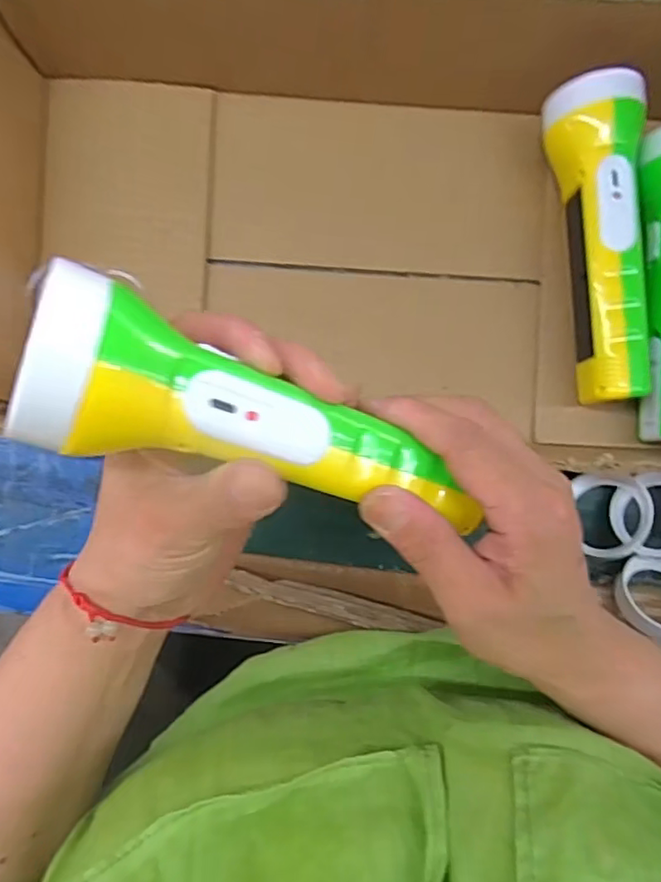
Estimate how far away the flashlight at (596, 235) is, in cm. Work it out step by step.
Edge pixels: (594, 69), (596, 404)
True span ≈ 19.2 cm
Span in the image = √((596 − 594)² + (404 − 69)²) = 335 px
Focal length ≈ 610 px
Distance = focal length × true span ÷ span in the image = 610 × 19.2 ÷ 335 = 35.0 cm
